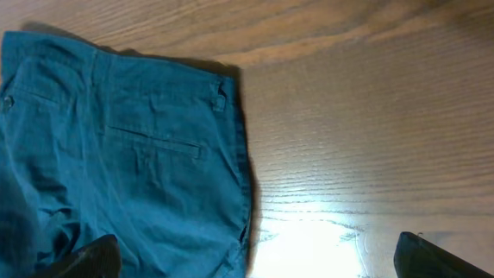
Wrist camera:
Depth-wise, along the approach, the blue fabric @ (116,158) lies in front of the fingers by 26.2 cm.
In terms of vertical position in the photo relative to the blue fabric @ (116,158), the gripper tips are further down.
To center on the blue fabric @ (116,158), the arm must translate left.
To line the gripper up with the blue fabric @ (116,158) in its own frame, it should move 18.6 cm to the left and 8.8 cm down.
